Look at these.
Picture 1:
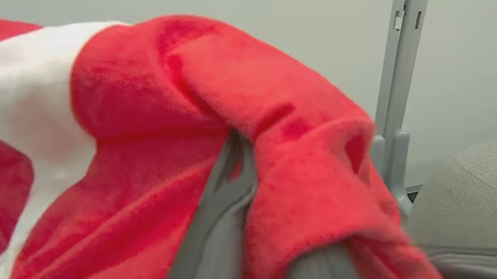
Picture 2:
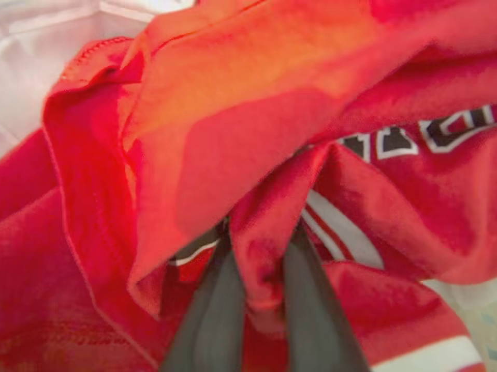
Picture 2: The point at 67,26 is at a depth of 8.7 cm.
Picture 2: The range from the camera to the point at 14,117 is 9.0 cm.
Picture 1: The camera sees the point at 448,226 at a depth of 55.7 cm.
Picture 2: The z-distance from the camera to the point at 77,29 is 9.0 cm.
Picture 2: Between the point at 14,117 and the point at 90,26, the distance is 4.4 cm.
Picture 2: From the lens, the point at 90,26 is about 9.3 cm away.
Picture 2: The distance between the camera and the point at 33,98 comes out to 9.0 cm.
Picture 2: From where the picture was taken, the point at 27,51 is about 8.3 cm away.
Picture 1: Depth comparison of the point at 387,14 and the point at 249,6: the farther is the point at 387,14.
